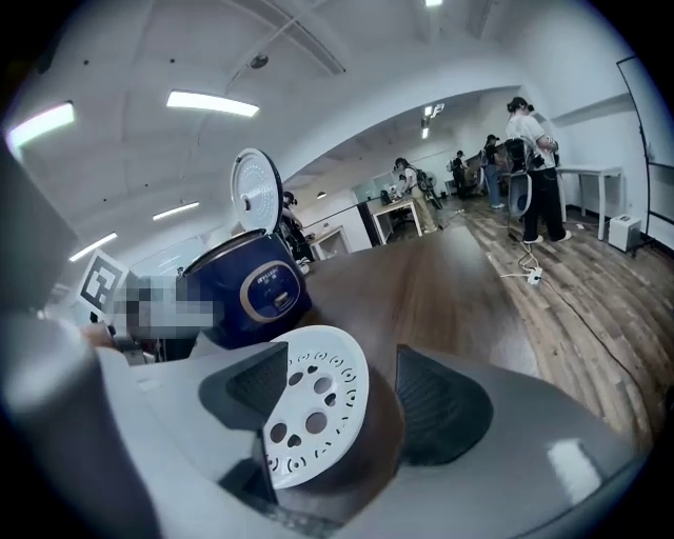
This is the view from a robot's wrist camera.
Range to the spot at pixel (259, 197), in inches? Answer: 16in.
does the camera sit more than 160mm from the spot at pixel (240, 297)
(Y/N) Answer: Y.
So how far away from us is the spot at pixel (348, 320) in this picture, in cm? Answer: 30cm.
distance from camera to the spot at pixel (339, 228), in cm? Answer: 295cm.
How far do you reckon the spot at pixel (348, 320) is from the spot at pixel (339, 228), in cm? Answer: 278cm.
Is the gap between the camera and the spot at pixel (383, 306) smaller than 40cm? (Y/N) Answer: Y.
